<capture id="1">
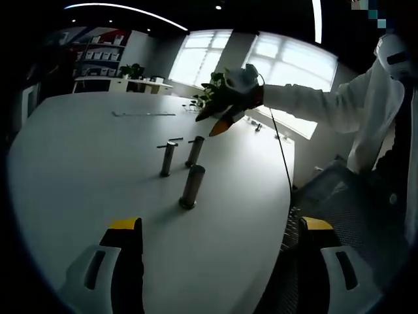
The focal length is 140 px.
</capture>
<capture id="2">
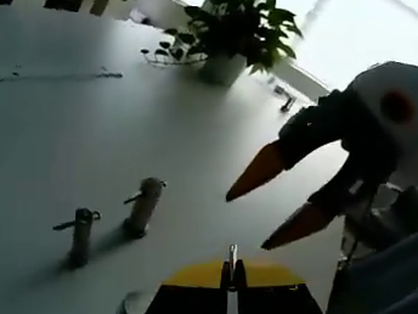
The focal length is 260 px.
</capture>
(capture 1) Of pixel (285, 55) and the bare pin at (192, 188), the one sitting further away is pixel (285, 55).
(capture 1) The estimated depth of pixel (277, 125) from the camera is 2277 mm.
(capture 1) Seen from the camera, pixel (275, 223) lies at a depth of 225 mm.
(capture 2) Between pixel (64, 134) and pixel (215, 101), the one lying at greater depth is pixel (215, 101).
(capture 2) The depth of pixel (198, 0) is 2798 mm.
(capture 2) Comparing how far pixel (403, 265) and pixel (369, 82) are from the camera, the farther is pixel (403, 265).
